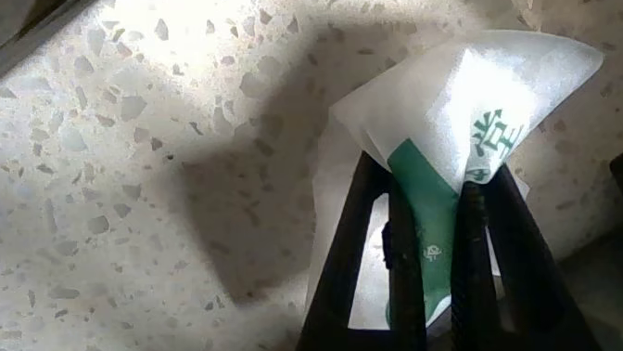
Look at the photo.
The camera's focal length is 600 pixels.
<question>How far back from the lens is the speckled counter located at (61, 221) (cm)?</question>
<answer>13.8</answer>
<question>How far is pixel (548, 181) from where the picture was taken (cm)?</question>
<answer>14.6</answer>
<question>How much distance lies between the speckled counter located at (61, 221) and pixel (437, 176), point to point (cm)?</question>
<answer>8.4</answer>
<question>From this vantage point, how far off is pixel (508, 213) (cm)?</question>
<answer>10.2</answer>
<question>Determine the distance from pixel (508, 213) to pixel (548, 181). Give it in cm.</question>
<answer>5.1</answer>
<question>What depth would a depth sensor at the camera report for pixel (51, 224) (cm)?</question>
<answer>13.8</answer>
<question>Out of pixel (162, 305) and pixel (75, 22), which is closer in?</question>
<answer>pixel (75, 22)</answer>
<question>distance camera pixel (44, 70)
Give it in cm.</question>
<answer>12.6</answer>
